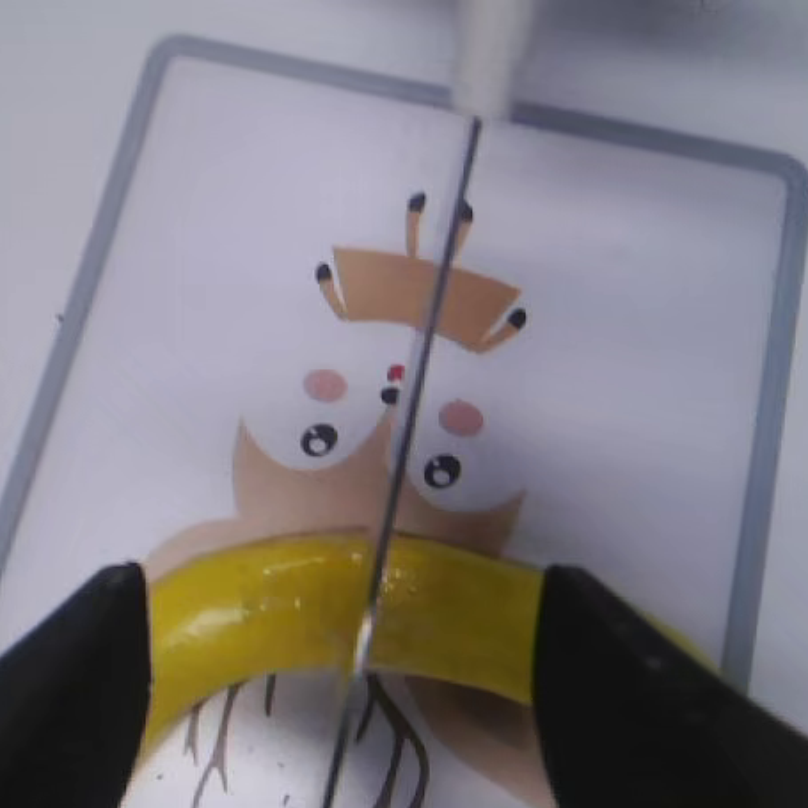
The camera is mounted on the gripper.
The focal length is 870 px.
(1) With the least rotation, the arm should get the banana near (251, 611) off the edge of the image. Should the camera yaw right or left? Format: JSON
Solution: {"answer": "right"}
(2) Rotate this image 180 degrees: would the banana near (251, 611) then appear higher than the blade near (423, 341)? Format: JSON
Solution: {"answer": "yes"}
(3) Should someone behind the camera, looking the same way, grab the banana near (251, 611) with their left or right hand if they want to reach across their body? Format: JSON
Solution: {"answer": "right"}
